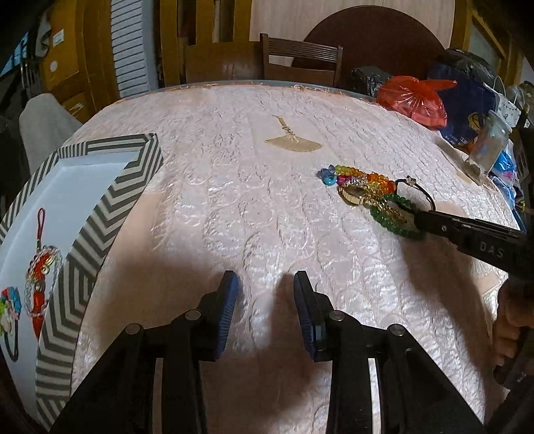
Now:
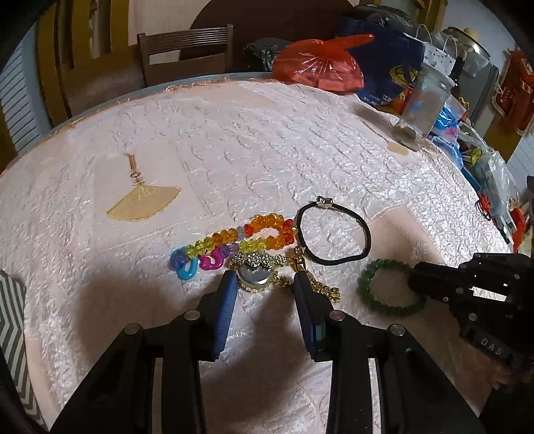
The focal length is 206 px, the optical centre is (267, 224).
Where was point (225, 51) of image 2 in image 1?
[334, 69]
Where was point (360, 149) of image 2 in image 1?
[436, 166]
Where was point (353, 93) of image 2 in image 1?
[437, 130]
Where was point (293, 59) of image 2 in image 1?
[394, 90]
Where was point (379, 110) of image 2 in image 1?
[456, 147]
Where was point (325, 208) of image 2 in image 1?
[410, 185]
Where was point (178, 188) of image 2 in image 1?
[321, 144]
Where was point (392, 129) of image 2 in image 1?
[463, 163]
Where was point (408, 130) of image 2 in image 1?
[474, 167]
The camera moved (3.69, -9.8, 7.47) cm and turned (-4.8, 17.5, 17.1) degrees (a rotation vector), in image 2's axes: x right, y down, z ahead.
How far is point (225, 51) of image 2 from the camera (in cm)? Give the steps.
Same point in image 1: (334, 69)
Lens distortion: too large to triangulate
Estimated depth ≈ 61.9 cm
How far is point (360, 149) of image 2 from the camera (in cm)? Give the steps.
Same point in image 1: (436, 166)
Lens distortion: too large to triangulate
Estimated depth ≈ 25.8 cm
